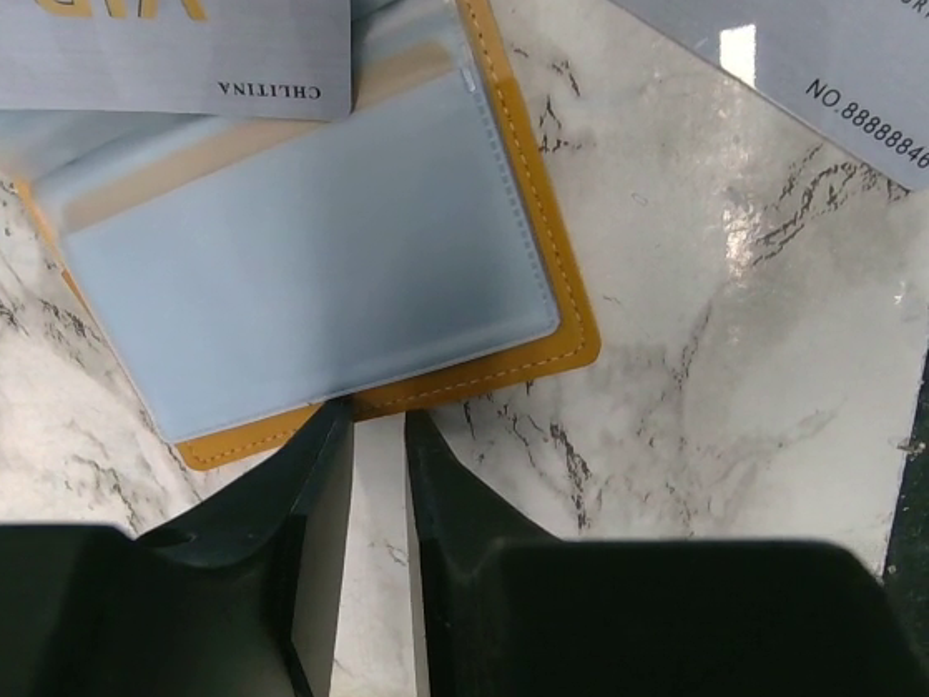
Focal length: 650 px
Which direction, left or right as seen in the image, should the silvery-white VIP credit card at (816, 20) be nudged to get it closer to the thin silvery-white credit card at (228, 27)? Answer: left
Someone directly behind the camera, looking where it looks, wants to face the thin silvery-white credit card at (228, 27). Should they turn left or right? Answer: left
Suppose the picture is shown in a mirror. Does the silvery-white VIP credit card at (816, 20) then appear on the left? Answer: yes
